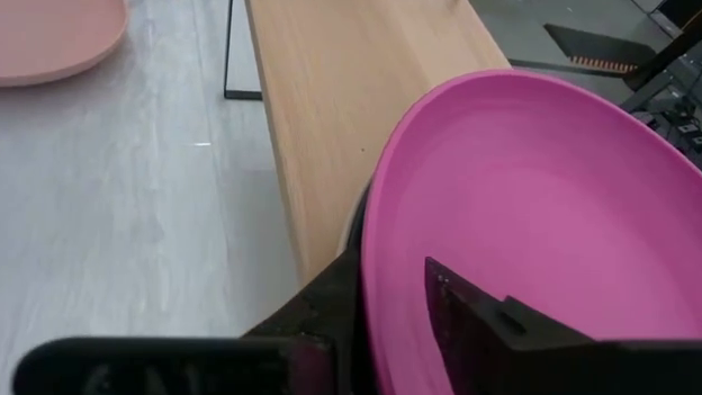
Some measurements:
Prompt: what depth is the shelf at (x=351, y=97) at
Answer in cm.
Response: 19.7

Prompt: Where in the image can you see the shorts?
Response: not in the image

